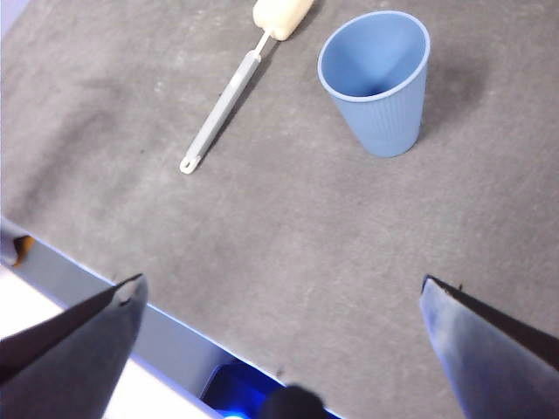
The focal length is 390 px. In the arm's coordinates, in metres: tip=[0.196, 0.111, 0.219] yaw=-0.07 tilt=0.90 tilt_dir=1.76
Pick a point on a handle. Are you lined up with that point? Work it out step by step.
Handle: at (201, 144)
Where the gripper would land, going straight down: (365, 361)
Offset right in the image ≈ -0.165 m
Offset up in the image ≈ 0.234 m
Image right, in the arm's axes = (cos(yaw), sin(yaw)) = (cos(-0.07), sin(-0.07)) = (0.998, -0.070)
Image up, in the arm's axes = (-sin(yaw), cos(yaw)) = (0.070, 0.998)
Move = offset right · image right + offset up · image up = -0.165 · (0.998, -0.070) + 0.234 · (0.070, 0.998) = (-0.148, 0.245) m
New position = tip + move = (0.196, 0.111) + (-0.148, 0.245) = (0.048, 0.356) m
Length of the move = √((-0.148)² + 0.245²) = 0.286 m
Lined up (within 0.02 m)? 0.286 ≥ 0.02, so no
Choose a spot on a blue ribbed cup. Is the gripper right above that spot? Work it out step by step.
Blue ribbed cup: at (373, 58)
Where the gripper would land, going straight down: (365, 361)
Offset right in the image ≈ 0.037 m
Offset up in the image ≈ 0.235 m
Image right, in the arm's axes = (cos(yaw), sin(yaw)) = (cos(-0.07), sin(-0.07)) = (0.998, -0.070)
Image up, in the arm's axes = (-sin(yaw), cos(yaw)) = (0.070, 0.998)
Move = offset right · image right + offset up · image up = 0.037 · (0.998, -0.070) + 0.235 · (0.070, 0.998) = (0.053, 0.232) m
New position = tip + move = (0.196, 0.111) + (0.053, 0.232) = (0.249, 0.343) m
Length of the move = √(0.053² + 0.232²) = 0.238 m
Lined up (within 0.02 m)? 0.238 ≥ 0.02, so no
